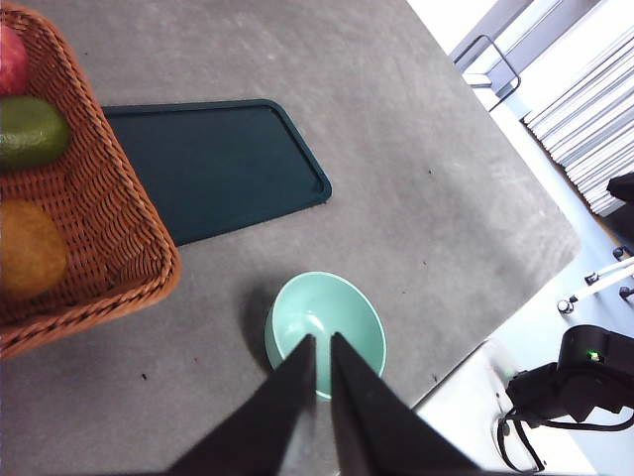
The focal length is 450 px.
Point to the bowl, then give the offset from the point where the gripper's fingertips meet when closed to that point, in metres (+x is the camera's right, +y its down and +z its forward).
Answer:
[322,298], offset (-0.003, 0.031, 0.332)

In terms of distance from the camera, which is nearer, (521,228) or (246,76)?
(246,76)

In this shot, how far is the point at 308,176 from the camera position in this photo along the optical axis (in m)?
0.57

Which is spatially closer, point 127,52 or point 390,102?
point 127,52

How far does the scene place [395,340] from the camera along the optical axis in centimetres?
51.7

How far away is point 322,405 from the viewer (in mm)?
425

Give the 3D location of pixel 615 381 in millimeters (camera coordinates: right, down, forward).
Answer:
(295, 145, 458)

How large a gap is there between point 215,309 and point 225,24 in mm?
444

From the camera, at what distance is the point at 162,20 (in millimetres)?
579

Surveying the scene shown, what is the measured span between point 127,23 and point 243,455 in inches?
23.55

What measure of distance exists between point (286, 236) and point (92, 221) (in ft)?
0.66

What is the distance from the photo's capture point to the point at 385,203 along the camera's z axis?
25.18 inches

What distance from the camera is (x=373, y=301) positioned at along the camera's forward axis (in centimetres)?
53.0

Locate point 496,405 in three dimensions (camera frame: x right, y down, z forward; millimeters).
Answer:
(209, 202, 550)

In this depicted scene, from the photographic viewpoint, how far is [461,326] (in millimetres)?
591

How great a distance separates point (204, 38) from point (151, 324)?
413 millimetres

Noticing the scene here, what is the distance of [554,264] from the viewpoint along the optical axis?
0.82 metres

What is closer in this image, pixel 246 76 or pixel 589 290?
pixel 246 76
